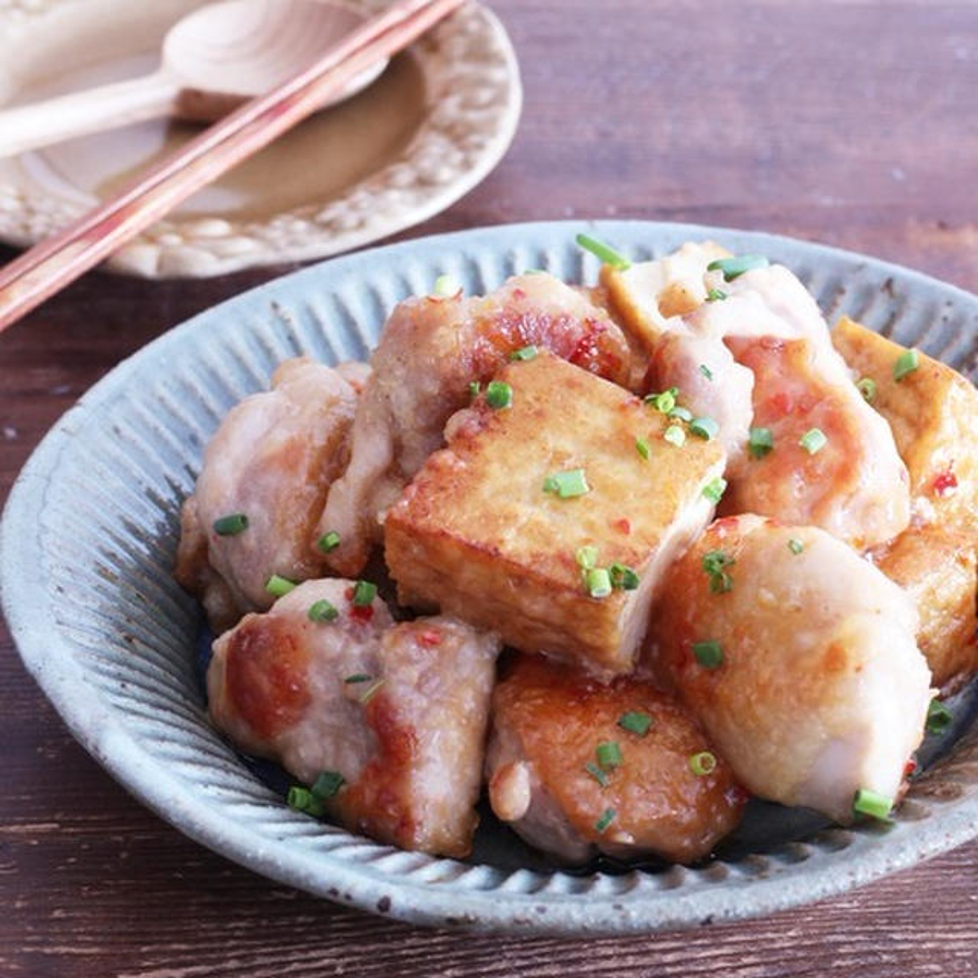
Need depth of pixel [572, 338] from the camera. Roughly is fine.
approx. 377 mm
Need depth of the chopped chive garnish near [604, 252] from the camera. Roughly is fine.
approx. 415 mm
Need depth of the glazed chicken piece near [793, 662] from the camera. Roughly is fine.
approx. 332 mm
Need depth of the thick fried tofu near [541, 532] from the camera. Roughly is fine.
approx. 340 mm
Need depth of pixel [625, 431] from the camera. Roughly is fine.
approx. 354 mm
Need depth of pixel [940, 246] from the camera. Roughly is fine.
approx. 540 mm
